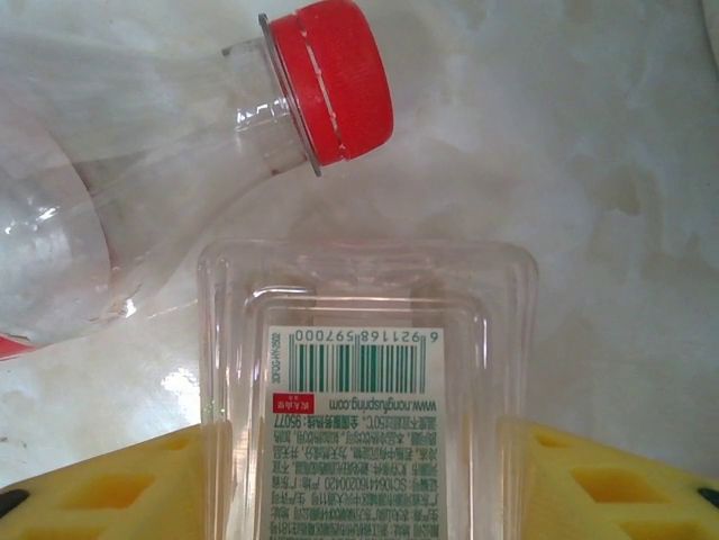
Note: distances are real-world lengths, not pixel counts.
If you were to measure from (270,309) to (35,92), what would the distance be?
0.089 metres

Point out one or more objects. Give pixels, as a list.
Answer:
- square clear bottle (360, 338)

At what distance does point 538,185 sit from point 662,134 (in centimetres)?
3.8

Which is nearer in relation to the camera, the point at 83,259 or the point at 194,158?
the point at 83,259

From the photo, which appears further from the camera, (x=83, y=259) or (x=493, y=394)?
(x=493, y=394)

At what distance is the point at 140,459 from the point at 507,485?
6.6 cm

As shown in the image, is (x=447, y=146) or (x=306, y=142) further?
(x=447, y=146)

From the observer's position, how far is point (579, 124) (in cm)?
12.2

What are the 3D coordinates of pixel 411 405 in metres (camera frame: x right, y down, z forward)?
(0.008, 0.021, 0.070)

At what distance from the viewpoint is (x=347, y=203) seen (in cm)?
12.3

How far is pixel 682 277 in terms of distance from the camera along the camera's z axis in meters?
0.124

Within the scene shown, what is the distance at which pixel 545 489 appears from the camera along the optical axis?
0.220 feet

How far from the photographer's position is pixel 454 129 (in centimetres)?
12.2

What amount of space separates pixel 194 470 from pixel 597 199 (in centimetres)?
11.9

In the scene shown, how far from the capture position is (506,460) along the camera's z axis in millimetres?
83

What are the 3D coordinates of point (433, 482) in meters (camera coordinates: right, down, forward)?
(0.011, 0.032, 0.069)

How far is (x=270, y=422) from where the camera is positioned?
0.070 meters

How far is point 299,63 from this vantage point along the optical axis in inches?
3.17
